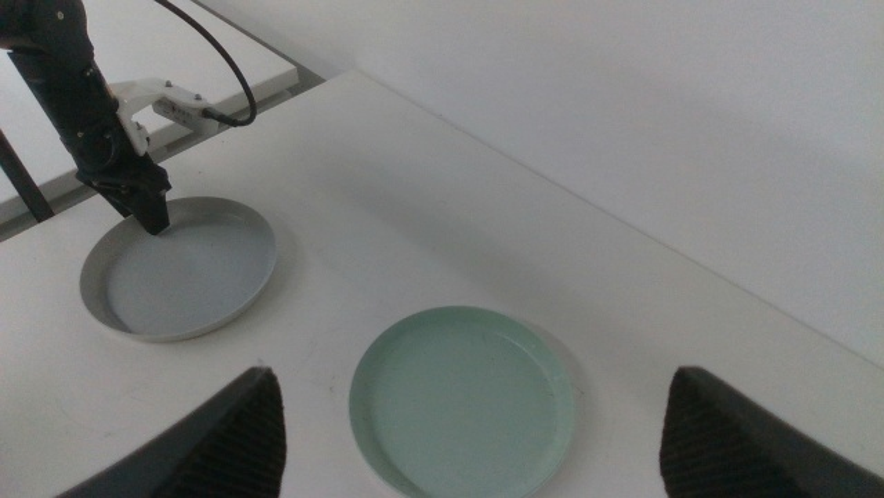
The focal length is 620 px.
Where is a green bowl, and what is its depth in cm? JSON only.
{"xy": [463, 401], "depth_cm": 53.2}
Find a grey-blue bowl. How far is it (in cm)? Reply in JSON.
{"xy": [181, 270], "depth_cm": 62.7}
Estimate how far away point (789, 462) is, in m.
0.082
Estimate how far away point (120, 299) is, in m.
0.599
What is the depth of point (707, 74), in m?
0.540
